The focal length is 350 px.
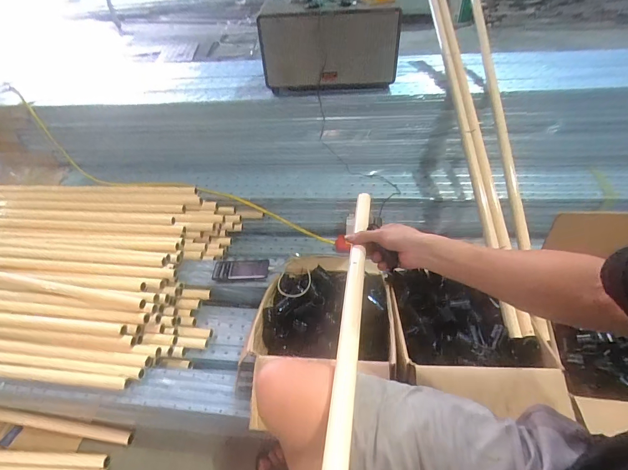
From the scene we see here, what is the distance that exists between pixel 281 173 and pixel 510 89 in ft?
2.506

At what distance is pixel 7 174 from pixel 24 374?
31.94 inches

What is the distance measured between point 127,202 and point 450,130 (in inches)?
42.02

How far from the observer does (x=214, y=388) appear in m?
0.802

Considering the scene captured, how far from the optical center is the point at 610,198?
1.083 metres

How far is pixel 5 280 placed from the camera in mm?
934

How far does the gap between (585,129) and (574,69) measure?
8.16 inches

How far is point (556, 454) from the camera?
14.65 inches

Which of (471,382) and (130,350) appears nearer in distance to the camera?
(471,382)

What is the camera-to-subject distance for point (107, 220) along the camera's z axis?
110.2 cm

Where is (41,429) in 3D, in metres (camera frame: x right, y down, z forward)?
(-0.679, 0.484, 0.878)

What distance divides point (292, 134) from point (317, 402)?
910 mm

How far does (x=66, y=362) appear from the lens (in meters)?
0.829

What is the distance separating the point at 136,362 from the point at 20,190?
782 millimetres

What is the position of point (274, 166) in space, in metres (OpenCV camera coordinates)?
(-0.135, -0.237, 1.217)

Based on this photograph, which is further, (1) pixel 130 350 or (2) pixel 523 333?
(1) pixel 130 350

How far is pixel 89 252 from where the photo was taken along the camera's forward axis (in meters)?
1.014

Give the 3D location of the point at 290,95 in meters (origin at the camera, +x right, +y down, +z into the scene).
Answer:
(-0.072, -0.424, 1.071)

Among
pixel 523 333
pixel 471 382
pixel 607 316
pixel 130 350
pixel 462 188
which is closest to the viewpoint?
pixel 607 316

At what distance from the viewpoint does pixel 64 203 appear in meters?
1.129

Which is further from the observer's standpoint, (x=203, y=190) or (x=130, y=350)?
(x=203, y=190)

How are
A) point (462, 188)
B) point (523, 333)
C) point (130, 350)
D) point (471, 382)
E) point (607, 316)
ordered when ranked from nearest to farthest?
point (607, 316), point (471, 382), point (523, 333), point (130, 350), point (462, 188)

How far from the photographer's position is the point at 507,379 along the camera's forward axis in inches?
24.98
